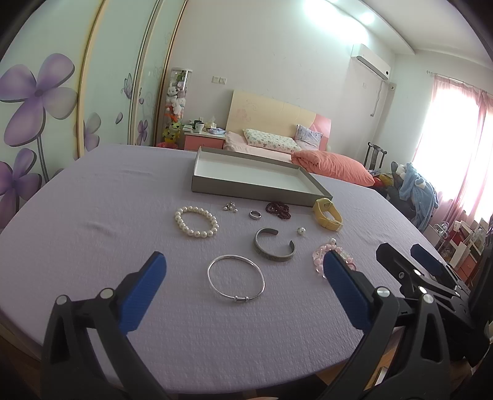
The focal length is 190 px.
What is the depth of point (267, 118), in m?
2.256
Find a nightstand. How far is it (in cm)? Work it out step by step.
Position in the image: (204, 139)
Endpoints: (184, 142), (225, 139)
Size in pixels = √((225 - 184)² + (142 - 139)²) = 41 px
Real size ≈ 45.4 cm
Distance from the camera = focal length × real size / size in pixels = 190 × 45.4 / 41 = 210.4 cm
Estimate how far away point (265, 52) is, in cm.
184.0
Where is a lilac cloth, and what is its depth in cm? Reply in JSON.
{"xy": [93, 225], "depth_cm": 21.2}
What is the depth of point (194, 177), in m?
0.346
